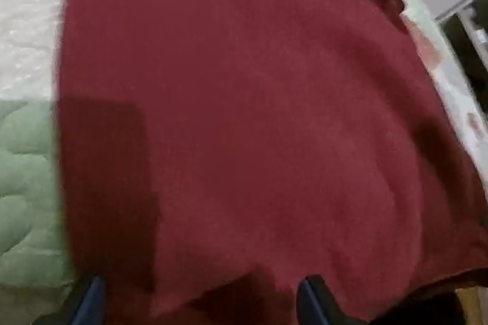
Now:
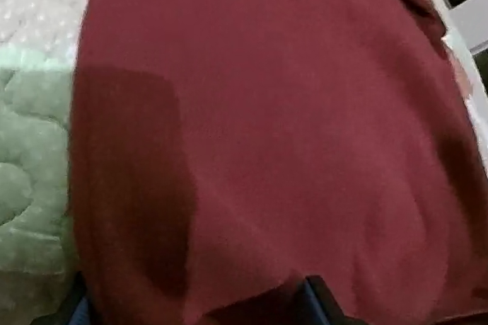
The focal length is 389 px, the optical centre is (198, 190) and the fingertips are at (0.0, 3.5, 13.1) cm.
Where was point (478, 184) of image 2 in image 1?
[452, 155]
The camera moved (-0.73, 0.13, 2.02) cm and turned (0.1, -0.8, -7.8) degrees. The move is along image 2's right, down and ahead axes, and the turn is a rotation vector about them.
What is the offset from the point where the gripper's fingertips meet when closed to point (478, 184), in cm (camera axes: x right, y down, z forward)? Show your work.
Match in image 1: (452, 155)
Lens distortion: too large to triangulate
Depth ≈ 25.2 cm
Right of the camera ≈ 22.5 cm
Down from the camera ≈ -0.4 cm
From the fingertips = (right, down, depth) − fingertips = (22.5, -0.4, 25.2) − (0.0, 3.5, 13.1) = (22.5, -3.9, 12.1) cm
Between the fingers? no
